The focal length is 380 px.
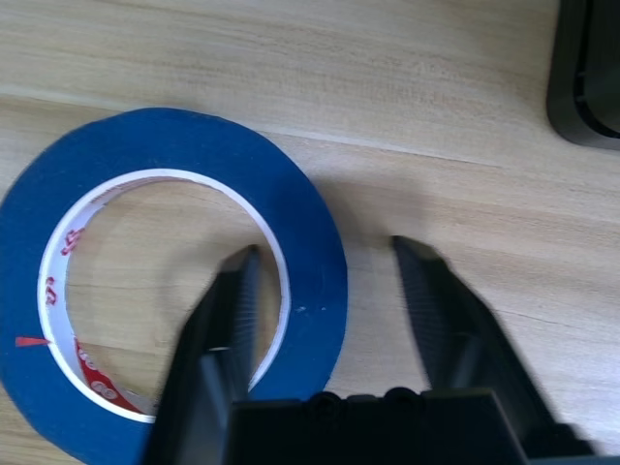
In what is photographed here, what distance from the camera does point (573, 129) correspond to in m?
0.13

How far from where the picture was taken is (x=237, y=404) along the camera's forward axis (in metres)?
0.07

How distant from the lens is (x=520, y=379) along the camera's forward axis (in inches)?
2.99

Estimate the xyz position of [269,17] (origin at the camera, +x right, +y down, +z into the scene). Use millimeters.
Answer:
(-14, -81, 143)

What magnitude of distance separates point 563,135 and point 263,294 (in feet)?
0.41

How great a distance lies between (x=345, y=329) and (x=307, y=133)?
7.4cm

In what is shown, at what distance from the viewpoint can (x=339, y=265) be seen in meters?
0.14

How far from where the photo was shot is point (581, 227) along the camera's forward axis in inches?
5.72

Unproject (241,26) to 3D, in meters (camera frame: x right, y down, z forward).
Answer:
(-0.024, -0.078, 0.143)

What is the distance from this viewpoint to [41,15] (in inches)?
5.59

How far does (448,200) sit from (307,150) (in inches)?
2.21

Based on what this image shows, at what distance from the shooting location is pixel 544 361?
146 millimetres

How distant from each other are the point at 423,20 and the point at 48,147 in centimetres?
14.5

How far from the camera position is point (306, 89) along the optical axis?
144 millimetres

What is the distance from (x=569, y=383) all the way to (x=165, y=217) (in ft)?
0.55

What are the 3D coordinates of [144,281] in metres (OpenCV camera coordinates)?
(-0.062, 0.019, 0.147)

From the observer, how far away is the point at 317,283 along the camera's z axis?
137 mm

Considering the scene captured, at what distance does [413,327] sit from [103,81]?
0.14 meters
